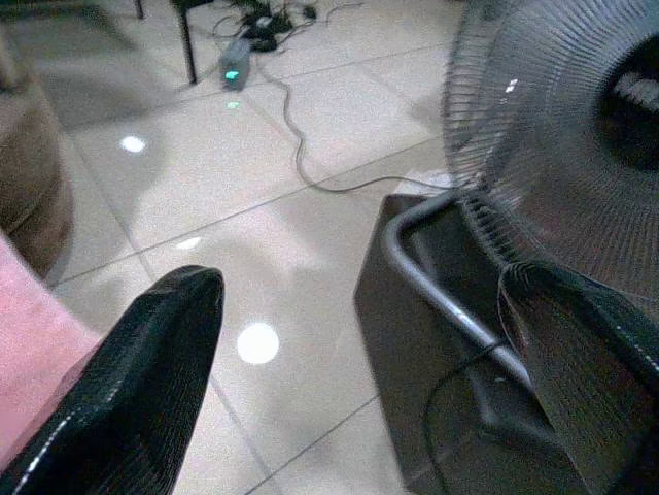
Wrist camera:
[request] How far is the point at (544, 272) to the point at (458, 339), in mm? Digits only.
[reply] 456
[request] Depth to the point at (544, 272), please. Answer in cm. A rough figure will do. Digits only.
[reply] 8
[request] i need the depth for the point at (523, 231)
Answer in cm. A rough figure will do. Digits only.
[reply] 44
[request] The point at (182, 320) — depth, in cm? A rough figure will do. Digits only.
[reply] 7
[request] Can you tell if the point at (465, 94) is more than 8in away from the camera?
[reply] yes
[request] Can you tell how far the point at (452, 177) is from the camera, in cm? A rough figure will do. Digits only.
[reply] 51
